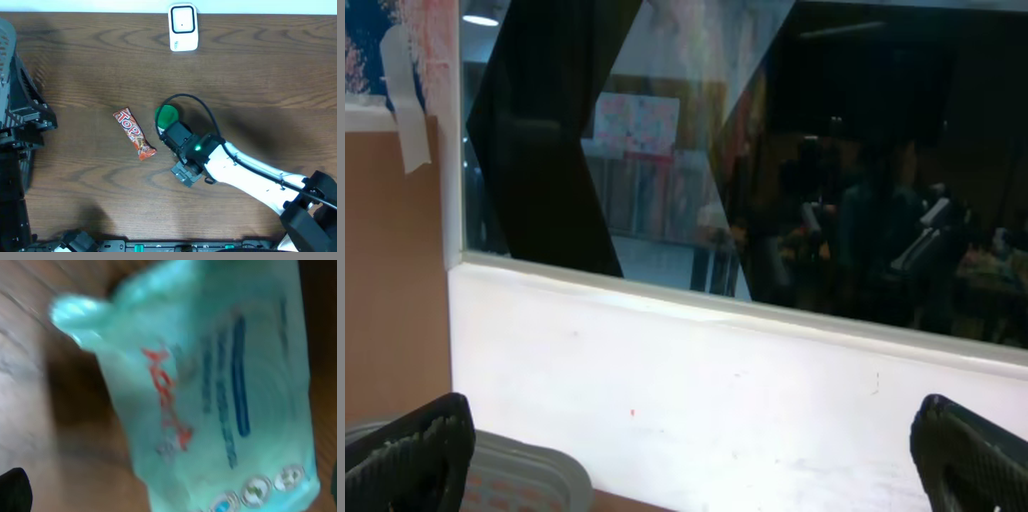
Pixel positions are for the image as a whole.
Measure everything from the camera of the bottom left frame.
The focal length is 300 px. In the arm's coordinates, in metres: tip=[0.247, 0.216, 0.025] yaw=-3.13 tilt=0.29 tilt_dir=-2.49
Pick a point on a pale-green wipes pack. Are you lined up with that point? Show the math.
Pale-green wipes pack: at (217, 372)
Going straight down, the gripper lands at: (163, 466)
Gap right in the image: about 0.018 m
Gap up in the image: about 0.035 m
Image right, in the arm's axes = (cos(yaw), sin(yaw)) = (cos(-3.13), sin(-3.13)) = (-1.000, -0.012)
Image up, in the arm's axes = (-sin(yaw), cos(yaw)) = (0.012, -1.000)
Move = gap right * image right + gap up * image up = 0.018 * (-1.000, -0.012) + 0.035 * (0.012, -1.000) = (-0.018, -0.035) m
New position = tip + move = (0.247, 0.216) + (-0.018, -0.035) = (0.229, 0.181) m
Length of the move = sqrt((-0.018)^2 + (-0.035)^2) = 0.039 m
Lined up (within 0.02 m)? 0.039 >= 0.02, so no
